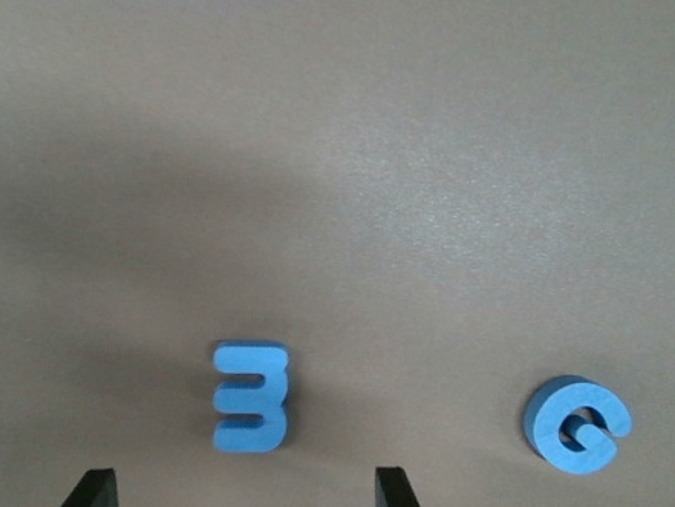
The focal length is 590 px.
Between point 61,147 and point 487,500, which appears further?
point 487,500

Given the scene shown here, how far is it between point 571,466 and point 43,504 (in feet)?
0.599

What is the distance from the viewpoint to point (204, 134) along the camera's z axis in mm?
189

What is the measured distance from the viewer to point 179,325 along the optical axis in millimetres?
194

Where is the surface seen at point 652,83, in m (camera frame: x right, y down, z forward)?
(0.101, -0.055, 0.202)

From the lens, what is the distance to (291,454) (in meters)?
0.202

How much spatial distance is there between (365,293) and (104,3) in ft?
0.408

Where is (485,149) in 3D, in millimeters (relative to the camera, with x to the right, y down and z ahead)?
(48, -34, 198)

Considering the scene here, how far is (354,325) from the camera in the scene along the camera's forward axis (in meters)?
0.200

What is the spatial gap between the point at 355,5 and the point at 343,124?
37 millimetres

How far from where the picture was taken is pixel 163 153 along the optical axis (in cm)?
18.8

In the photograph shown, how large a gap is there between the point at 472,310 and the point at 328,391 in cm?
5.6

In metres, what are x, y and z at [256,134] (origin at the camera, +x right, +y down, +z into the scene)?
(-0.026, -0.038, 0.191)

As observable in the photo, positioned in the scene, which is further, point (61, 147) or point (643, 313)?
point (643, 313)

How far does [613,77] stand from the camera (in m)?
0.200

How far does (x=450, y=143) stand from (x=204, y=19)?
0.088m

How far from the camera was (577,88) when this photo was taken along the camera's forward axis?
19.9cm

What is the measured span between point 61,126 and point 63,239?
0.120 feet

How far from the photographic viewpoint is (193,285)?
193mm

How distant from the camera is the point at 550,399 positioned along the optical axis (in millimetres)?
202
